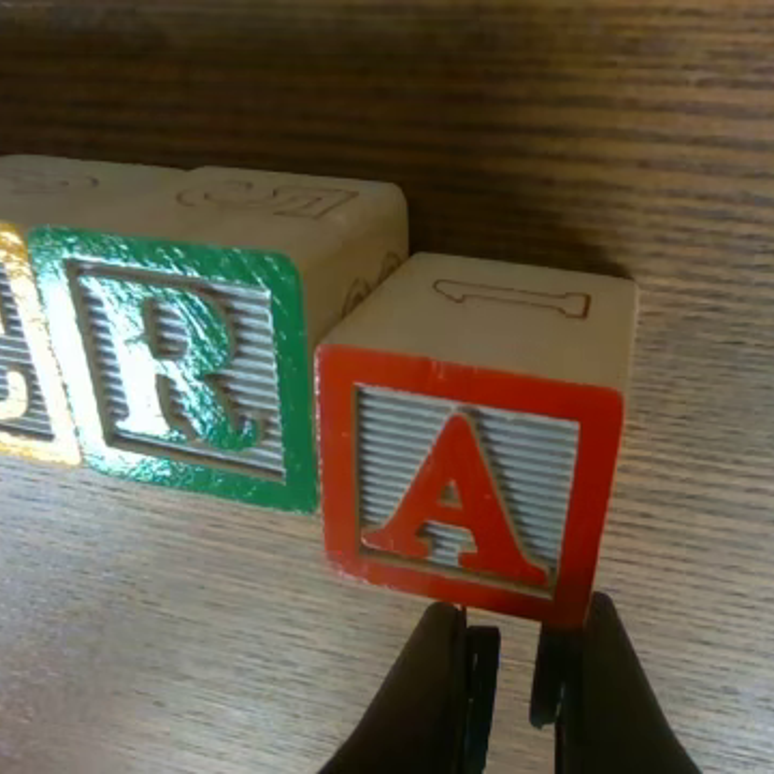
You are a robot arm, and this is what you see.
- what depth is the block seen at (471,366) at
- Close to 2.5 inches.
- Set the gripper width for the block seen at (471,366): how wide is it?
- That'd be about 1.2 inches.
